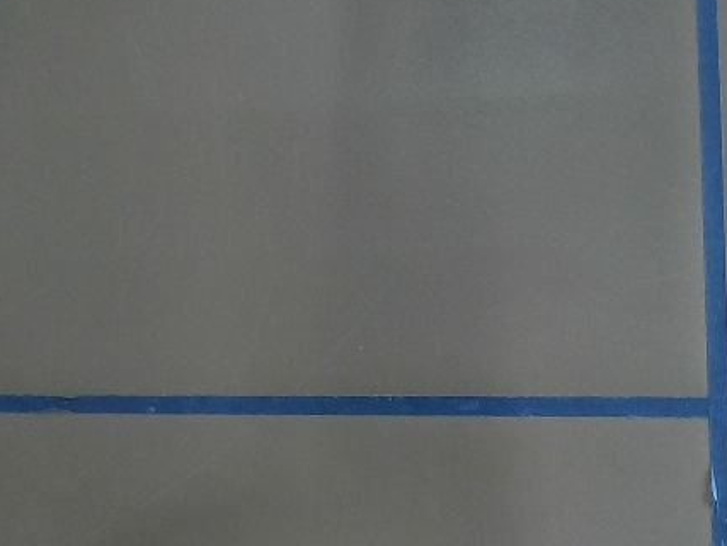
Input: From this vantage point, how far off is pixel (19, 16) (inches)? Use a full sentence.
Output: Pixel (19, 16) lies at roughly 18.7 inches from the camera.
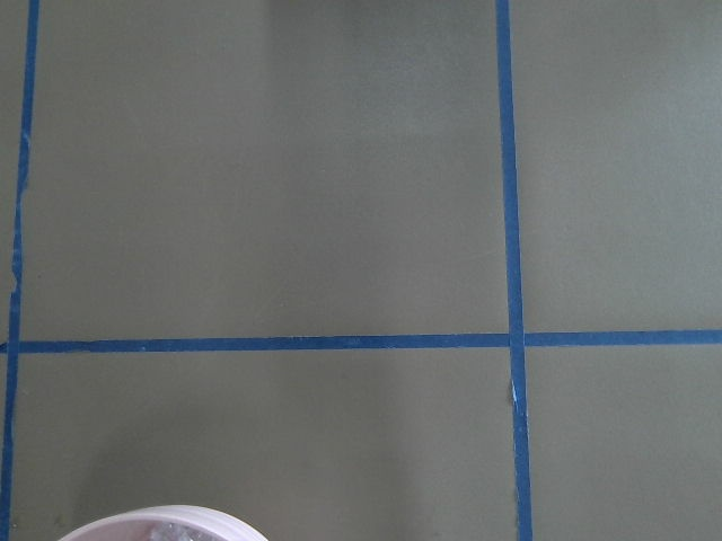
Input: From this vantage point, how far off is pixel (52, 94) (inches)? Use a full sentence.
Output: Pixel (52, 94) lies at roughly 17.6 inches from the camera.
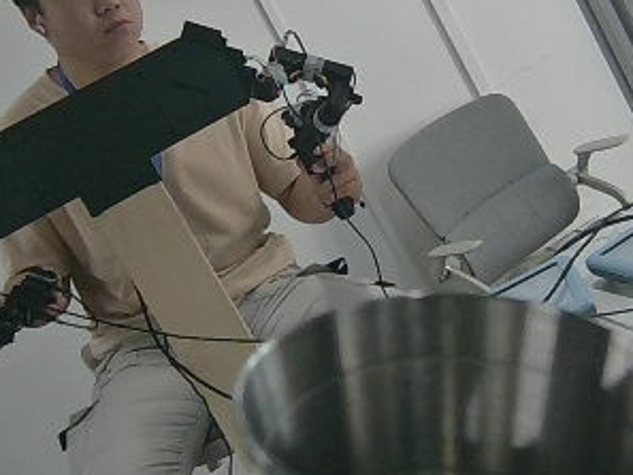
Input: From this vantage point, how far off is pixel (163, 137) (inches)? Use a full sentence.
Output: Pixel (163, 137) lies at roughly 50.2 inches from the camera.
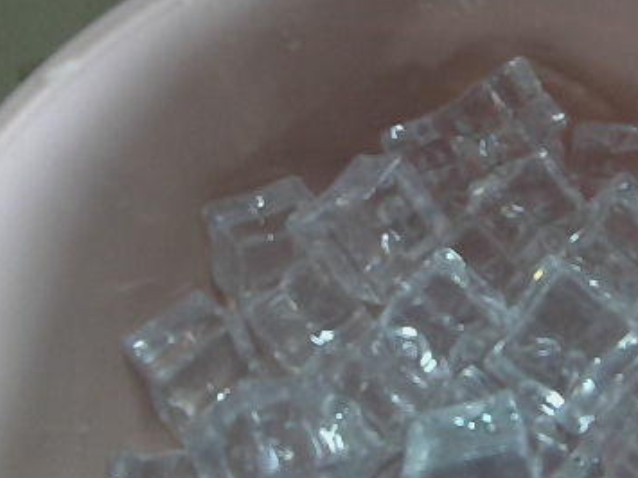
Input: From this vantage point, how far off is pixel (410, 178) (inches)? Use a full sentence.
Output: Pixel (410, 178) lies at roughly 6.9 inches from the camera.
